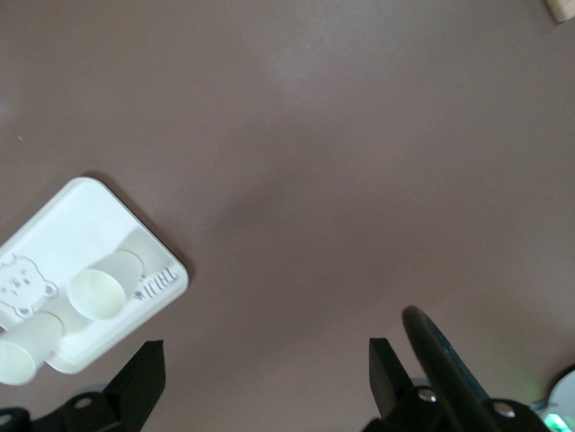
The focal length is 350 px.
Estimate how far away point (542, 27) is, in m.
0.405
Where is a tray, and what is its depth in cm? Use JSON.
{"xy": [64, 226], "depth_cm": 49.7}
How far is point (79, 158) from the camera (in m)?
0.470
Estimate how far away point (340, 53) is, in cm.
42.0
